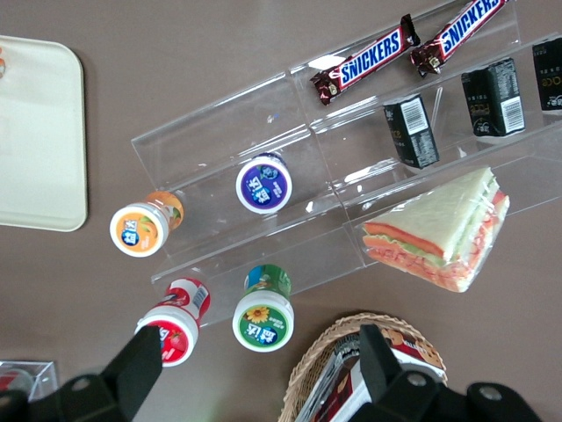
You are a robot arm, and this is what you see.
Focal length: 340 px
depth to pixel 331,135: 486 mm.
pixel 57,405 vs pixel 248,394 nearer: Pixel 57,405.
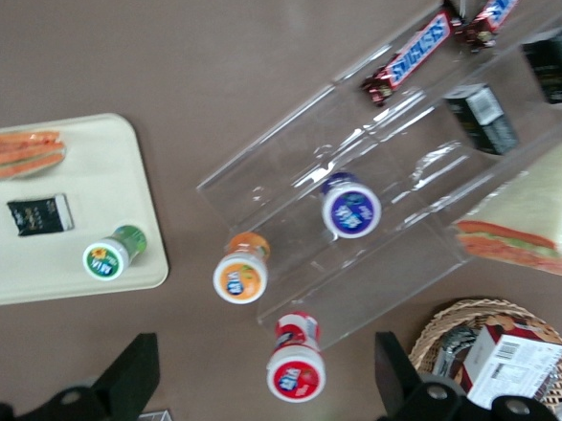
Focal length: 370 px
depth to pixel 92,400: 96 mm.
pixel 396,222 vs pixel 27,374 nearer: Pixel 396,222.
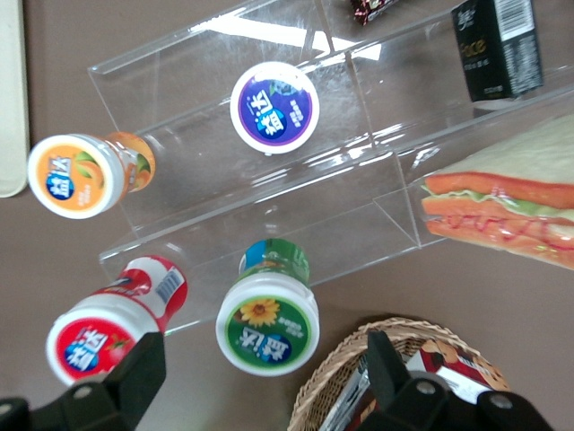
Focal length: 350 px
depth to pixel 118,62: 363 mm.
